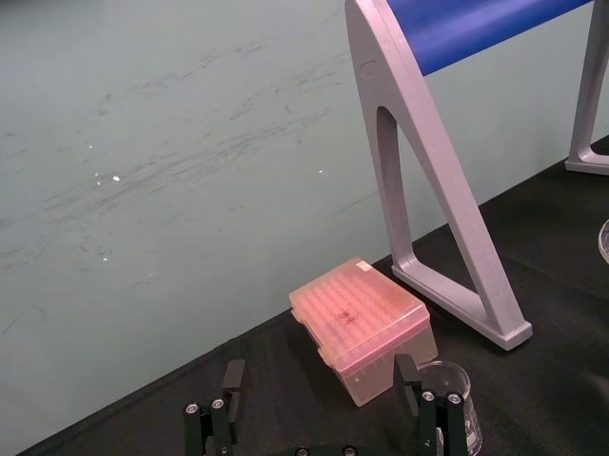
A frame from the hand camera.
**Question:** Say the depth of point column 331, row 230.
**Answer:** 74 centimeters or so.

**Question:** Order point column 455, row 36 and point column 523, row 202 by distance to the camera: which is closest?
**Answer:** Point column 455, row 36, by the look of it.

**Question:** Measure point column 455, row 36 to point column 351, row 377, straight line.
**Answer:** Just about 25 centimeters.

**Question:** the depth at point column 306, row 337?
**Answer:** 38 centimeters.

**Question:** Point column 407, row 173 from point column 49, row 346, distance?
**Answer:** About 73 centimeters apart.

